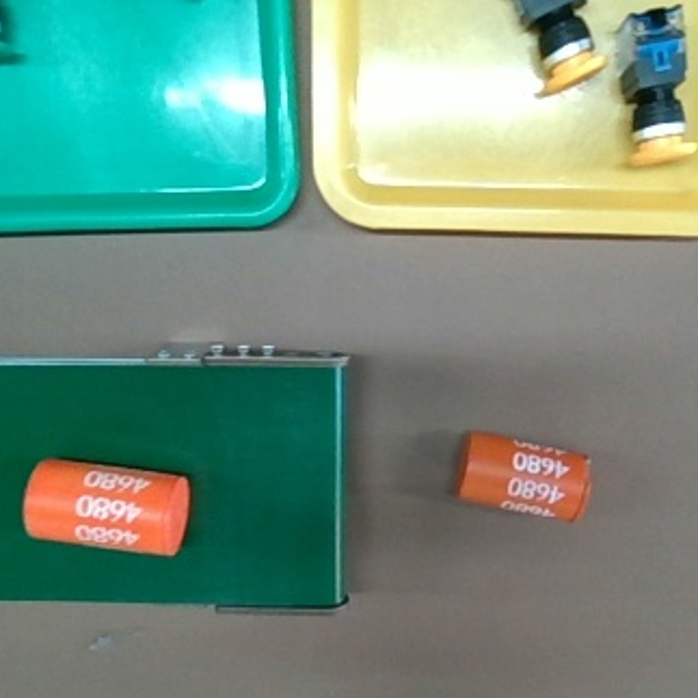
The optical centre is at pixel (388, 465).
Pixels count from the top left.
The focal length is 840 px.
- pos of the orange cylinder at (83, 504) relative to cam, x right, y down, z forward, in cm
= -17.2, 2.2, 47.1
